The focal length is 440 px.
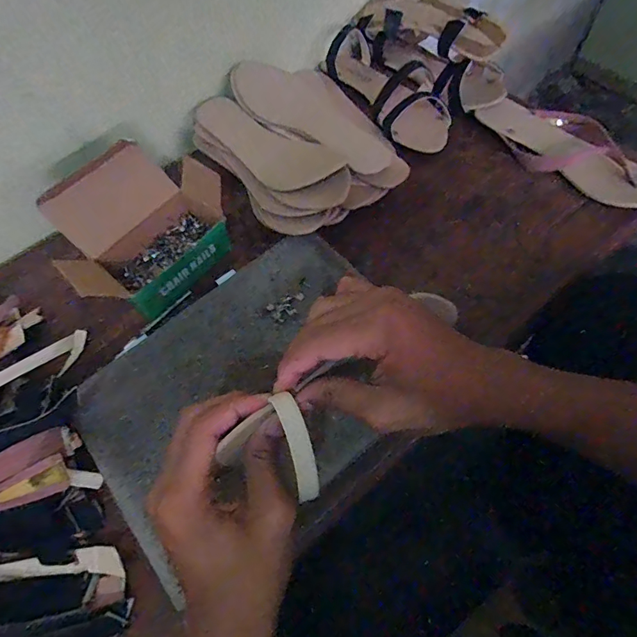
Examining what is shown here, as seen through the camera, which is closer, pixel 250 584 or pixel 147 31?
pixel 250 584

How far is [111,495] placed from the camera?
0.362 meters

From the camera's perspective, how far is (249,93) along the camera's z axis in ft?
1.744

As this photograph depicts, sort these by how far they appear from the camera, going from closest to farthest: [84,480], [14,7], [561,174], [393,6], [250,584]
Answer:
[250,584]
[84,480]
[14,7]
[561,174]
[393,6]

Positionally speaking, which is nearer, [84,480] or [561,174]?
[84,480]

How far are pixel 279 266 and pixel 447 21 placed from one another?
0.349 meters

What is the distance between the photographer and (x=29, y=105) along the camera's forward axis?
0.449 metres

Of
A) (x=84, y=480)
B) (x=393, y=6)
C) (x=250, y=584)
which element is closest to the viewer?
(x=250, y=584)

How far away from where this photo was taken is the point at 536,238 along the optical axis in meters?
0.459

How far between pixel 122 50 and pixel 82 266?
0.264 m

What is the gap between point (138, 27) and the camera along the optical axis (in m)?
0.498

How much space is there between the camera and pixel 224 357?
413mm

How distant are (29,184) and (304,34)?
395mm

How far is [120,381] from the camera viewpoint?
1.343ft

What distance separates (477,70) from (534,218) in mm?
236

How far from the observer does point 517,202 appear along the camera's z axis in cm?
48.0

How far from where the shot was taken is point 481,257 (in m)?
0.461

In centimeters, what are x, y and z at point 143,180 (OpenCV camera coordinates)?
(-18.4, -14.5, 46.4)

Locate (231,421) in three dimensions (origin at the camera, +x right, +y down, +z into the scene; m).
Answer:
(-0.050, 0.059, 0.253)

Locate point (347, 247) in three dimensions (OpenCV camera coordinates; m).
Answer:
(0.031, -0.077, 0.478)

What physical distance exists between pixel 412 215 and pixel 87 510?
0.417 metres

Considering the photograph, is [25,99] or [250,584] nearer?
[250,584]

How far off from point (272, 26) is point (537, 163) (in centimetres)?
37.2
